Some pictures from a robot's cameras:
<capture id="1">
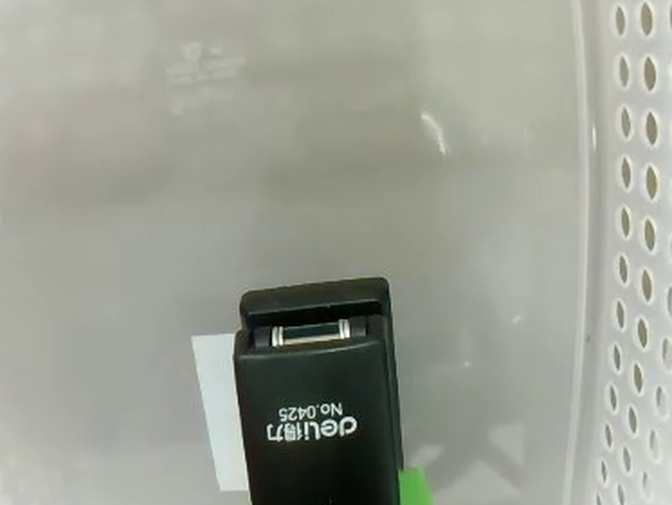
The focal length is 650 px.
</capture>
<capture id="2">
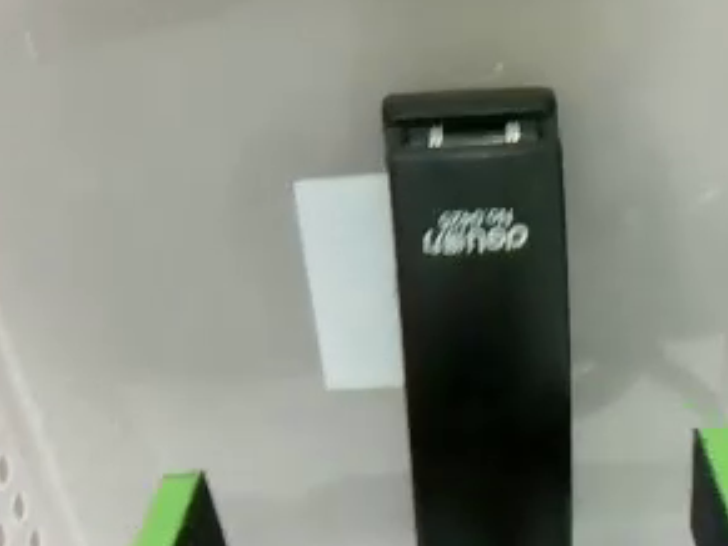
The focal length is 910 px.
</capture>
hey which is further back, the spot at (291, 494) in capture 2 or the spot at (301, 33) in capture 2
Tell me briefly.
the spot at (291, 494) in capture 2
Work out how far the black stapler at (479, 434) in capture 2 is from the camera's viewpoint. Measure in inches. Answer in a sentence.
The black stapler at (479, 434) in capture 2 sits about 5.9 inches away.
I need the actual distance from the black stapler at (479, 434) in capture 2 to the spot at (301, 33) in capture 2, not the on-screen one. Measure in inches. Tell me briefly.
Roughly 3.2 inches.
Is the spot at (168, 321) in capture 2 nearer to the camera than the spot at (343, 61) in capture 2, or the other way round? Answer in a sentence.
I'd say the spot at (343, 61) in capture 2.
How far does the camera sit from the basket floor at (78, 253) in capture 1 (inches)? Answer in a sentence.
Its depth is about 6.2 inches.
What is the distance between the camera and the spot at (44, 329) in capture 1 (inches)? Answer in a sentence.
The spot at (44, 329) in capture 1 sits about 6.4 inches away.
